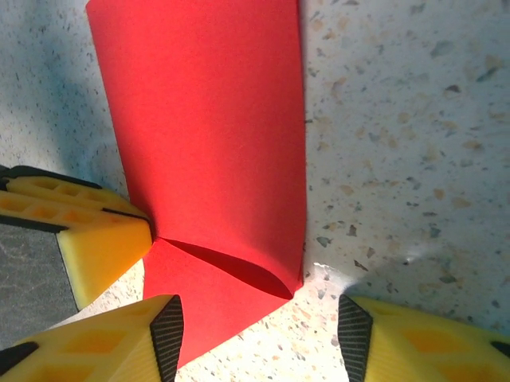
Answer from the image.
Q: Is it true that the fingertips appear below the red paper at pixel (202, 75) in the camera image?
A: Yes.
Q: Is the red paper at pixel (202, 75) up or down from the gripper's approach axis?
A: Up.
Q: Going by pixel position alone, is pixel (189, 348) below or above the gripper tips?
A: Below.
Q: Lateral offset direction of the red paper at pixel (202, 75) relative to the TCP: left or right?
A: Left.
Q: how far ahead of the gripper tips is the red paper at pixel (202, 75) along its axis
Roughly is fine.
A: 0.04 metres.
